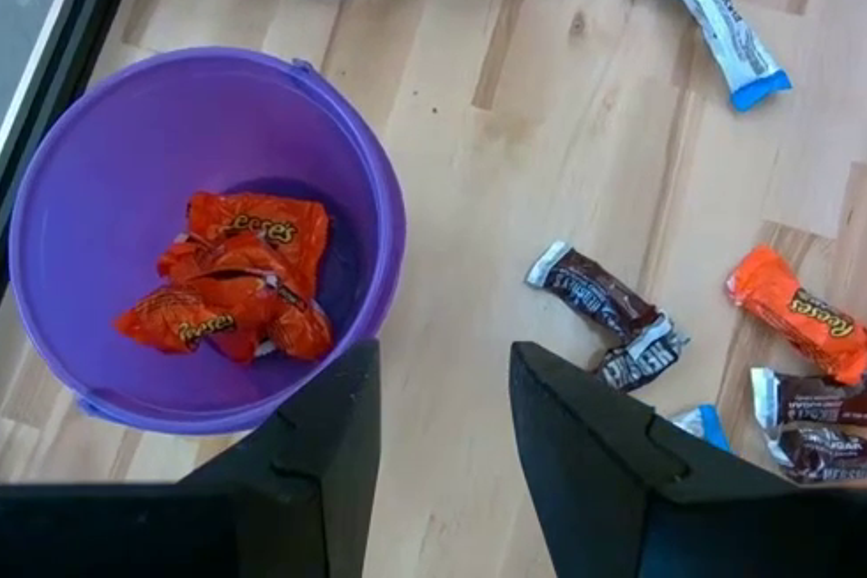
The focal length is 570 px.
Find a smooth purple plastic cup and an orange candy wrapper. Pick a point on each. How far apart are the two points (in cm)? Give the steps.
Smooth purple plastic cup: at (219, 119), depth: about 26.6 cm
Orange candy wrapper: at (832, 338), depth: about 29.1 cm
Difference in the image plane: about 32.5 cm
Depth difference = 29.1 - 26.6 = 2.5 cm
Total distance = sqrt(difference in the image plane^2 + depth difference^2) = sqrt(32.5^2 + 2.5^2) = 32.6 cm
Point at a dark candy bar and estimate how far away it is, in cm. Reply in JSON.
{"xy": [823, 455], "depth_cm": 28.6}
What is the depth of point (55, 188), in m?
0.228
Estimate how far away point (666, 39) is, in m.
0.339
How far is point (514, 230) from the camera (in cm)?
32.6
